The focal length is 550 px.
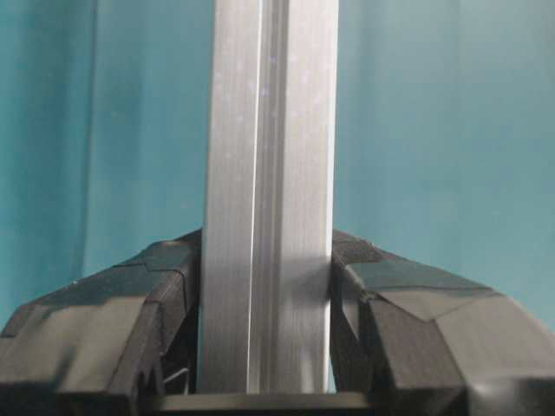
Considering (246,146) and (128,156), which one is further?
(128,156)

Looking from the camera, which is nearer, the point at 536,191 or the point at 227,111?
the point at 227,111

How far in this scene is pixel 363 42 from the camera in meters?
0.527

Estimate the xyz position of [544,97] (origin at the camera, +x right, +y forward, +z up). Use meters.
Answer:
(0.264, 0.523, 0.102)

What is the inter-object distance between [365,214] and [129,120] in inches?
9.36

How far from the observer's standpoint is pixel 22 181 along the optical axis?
1.596ft

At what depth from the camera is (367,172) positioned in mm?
515

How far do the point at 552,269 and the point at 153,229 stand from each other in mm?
369

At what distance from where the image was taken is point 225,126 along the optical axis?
12.3cm

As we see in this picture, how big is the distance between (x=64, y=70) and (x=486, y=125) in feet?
1.311

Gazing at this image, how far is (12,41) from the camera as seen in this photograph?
1.624ft

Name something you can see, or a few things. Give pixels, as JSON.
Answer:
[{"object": "bar", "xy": [270, 216]}]

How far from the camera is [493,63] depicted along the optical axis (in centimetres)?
52.7

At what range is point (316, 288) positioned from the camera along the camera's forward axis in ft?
0.402

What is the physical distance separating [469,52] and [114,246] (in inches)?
15.06

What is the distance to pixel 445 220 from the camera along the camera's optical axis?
1.671 feet

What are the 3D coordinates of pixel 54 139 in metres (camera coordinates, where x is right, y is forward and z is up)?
(-0.197, 0.509, 0.060)
